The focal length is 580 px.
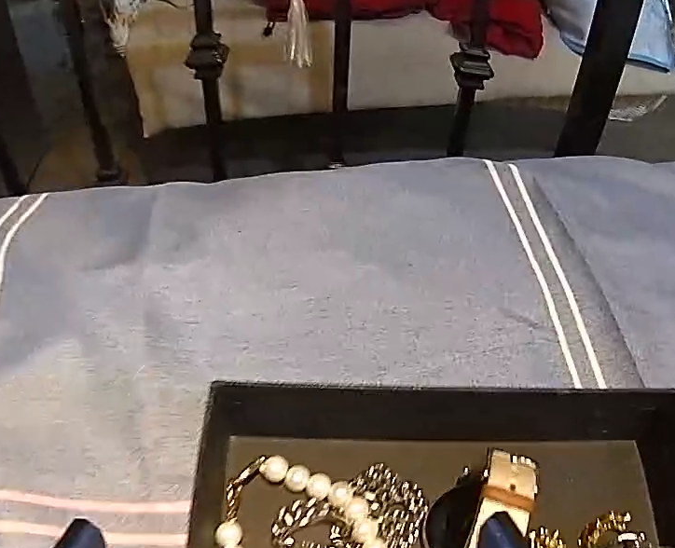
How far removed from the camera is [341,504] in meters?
0.20

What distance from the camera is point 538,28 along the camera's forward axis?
905mm

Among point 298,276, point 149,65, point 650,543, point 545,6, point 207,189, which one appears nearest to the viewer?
point 650,543

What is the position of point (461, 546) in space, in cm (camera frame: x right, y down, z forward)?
(4.9, 10.1, 19.5)

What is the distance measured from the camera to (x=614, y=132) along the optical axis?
1408 mm

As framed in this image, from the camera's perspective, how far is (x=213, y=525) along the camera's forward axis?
0.19 metres

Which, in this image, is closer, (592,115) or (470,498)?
(470,498)

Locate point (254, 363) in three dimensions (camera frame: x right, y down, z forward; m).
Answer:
(-0.037, 0.039, 0.250)

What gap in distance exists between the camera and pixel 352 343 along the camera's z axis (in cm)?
26.1

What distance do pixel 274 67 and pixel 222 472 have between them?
811 mm

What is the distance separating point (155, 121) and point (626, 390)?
2.900ft

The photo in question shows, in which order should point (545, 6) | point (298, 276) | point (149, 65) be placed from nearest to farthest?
point (298, 276) → point (149, 65) → point (545, 6)

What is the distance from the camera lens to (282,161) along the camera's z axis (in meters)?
1.08

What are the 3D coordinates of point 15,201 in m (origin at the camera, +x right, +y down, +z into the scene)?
(-0.209, -0.055, 0.333)

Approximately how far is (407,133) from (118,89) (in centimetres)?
77.9

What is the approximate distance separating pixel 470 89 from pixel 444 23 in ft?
1.75

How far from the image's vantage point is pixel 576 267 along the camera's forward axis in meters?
0.30

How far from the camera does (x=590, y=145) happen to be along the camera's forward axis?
0.51 meters

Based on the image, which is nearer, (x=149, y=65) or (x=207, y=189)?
(x=207, y=189)

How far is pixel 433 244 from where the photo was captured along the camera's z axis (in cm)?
30.8

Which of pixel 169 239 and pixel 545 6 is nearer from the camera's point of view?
pixel 169 239

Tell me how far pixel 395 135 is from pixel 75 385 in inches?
38.14

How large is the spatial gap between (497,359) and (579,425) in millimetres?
52
